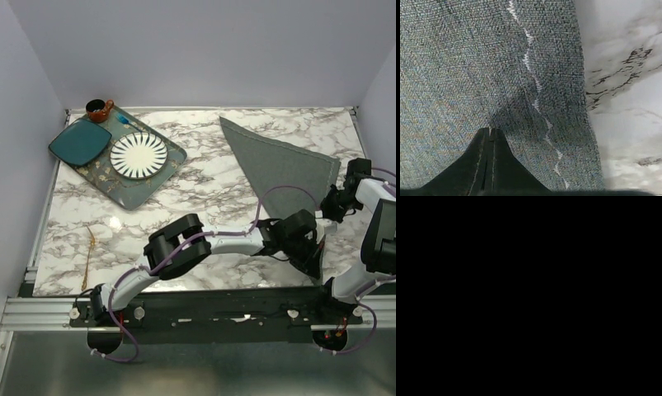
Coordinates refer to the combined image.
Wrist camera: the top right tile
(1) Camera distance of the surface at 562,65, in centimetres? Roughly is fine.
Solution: 12cm
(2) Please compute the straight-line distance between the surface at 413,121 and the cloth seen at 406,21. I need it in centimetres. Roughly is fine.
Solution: 7cm
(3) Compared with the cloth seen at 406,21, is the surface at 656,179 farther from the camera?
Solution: yes
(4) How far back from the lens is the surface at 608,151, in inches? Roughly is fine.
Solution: 6in
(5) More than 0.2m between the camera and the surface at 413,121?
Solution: no
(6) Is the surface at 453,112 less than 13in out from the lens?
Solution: yes
